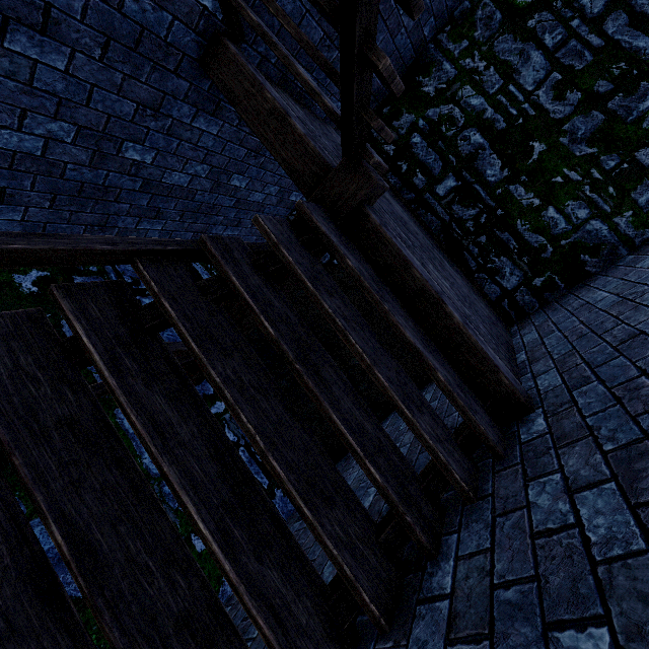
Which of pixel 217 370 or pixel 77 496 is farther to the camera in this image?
pixel 217 370

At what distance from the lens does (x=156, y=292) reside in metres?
1.69

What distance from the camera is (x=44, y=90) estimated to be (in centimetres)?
242

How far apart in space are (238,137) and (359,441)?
3847 mm

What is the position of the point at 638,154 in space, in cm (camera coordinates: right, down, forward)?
(383, -208, 396)

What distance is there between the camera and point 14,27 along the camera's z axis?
207cm

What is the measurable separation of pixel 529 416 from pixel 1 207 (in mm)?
4681

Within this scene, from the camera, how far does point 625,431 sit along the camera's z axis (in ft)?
5.04

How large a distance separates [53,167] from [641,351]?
4768mm

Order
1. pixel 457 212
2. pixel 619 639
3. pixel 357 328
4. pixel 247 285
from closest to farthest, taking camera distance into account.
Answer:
pixel 619 639
pixel 247 285
pixel 357 328
pixel 457 212

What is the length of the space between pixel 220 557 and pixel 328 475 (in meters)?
0.61

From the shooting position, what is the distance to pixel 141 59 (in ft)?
8.69

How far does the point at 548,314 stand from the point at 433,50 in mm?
4109

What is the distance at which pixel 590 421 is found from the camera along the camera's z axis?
1766 mm

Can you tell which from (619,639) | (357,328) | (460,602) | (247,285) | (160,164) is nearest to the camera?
(619,639)

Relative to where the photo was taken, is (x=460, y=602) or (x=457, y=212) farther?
(x=457, y=212)

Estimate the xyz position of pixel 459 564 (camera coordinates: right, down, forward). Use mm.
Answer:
(623, 1104, 1494)

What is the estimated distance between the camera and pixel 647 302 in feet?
8.43

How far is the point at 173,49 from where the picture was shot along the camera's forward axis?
273 centimetres

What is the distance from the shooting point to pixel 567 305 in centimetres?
393

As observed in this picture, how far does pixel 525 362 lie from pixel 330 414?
95.6 inches

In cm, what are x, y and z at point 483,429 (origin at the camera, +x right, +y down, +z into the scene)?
(99, 66, 203)
